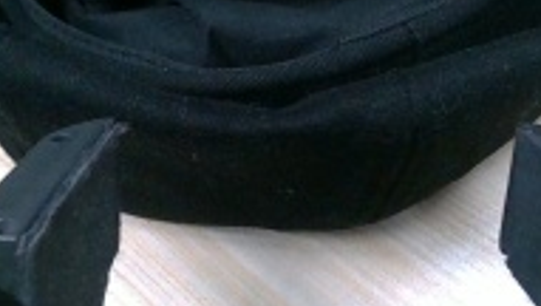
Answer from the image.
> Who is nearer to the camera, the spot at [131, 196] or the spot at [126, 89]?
That would be the spot at [126, 89].
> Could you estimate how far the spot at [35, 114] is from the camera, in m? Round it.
0.14 metres.
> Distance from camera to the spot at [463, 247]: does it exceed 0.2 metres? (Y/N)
N
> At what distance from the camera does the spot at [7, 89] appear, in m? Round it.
The spot at [7, 89] sits about 0.14 metres away.
